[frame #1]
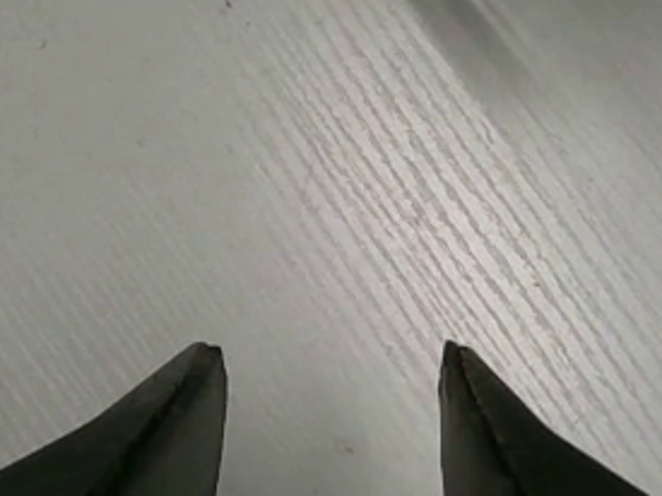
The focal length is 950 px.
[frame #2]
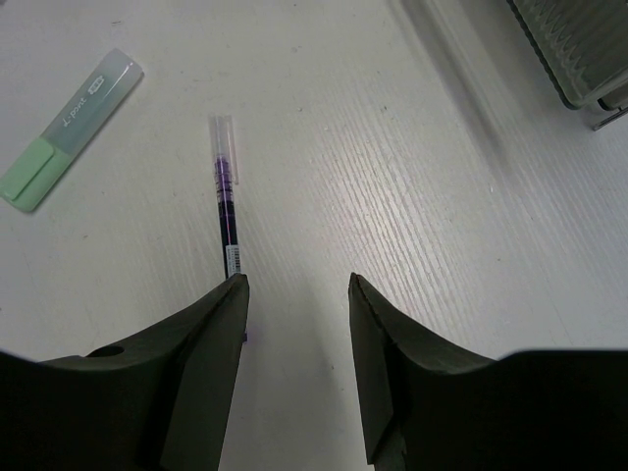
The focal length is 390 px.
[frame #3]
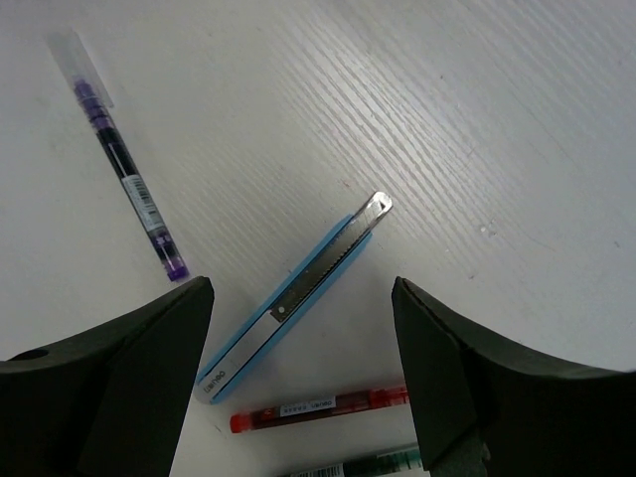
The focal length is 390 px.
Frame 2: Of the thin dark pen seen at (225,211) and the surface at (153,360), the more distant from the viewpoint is the thin dark pen seen at (225,211).
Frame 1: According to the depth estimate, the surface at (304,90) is 26.7 centimeters from the camera.
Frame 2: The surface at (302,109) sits 24.5 centimeters from the camera.
